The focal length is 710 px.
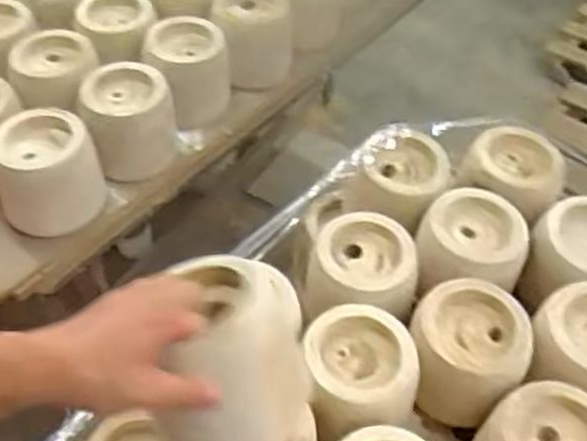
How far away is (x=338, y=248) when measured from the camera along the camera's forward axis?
0.869 metres

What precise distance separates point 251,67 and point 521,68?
3.713 ft

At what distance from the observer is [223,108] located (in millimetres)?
1150

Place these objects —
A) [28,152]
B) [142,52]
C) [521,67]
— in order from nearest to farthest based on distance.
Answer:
[28,152] < [142,52] < [521,67]

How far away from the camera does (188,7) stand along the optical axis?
1111 mm

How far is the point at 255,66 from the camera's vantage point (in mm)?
1116

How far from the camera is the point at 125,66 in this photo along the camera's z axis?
982 millimetres

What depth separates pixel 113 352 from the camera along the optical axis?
0.487 m

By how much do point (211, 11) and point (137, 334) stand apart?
740 mm

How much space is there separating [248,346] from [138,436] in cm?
36.3

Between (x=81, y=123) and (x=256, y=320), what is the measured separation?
485mm

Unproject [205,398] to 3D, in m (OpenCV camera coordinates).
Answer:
(-0.065, 0.127, 0.522)

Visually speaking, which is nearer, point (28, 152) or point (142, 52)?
point (28, 152)

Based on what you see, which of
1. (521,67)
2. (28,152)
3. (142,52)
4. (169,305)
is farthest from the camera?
(521,67)

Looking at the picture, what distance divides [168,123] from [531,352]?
1.752 ft

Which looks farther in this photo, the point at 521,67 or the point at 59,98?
the point at 521,67

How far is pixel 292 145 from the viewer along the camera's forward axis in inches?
71.54

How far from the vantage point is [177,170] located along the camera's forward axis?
1027mm

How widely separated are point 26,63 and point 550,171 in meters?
0.725

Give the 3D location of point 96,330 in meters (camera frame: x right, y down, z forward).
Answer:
(-0.140, 0.076, 0.497)

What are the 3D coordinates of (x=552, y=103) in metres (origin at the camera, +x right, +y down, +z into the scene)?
(0.682, -0.316, 1.895)

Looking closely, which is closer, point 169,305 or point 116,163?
point 169,305

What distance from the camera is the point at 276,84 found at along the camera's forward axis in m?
1.127
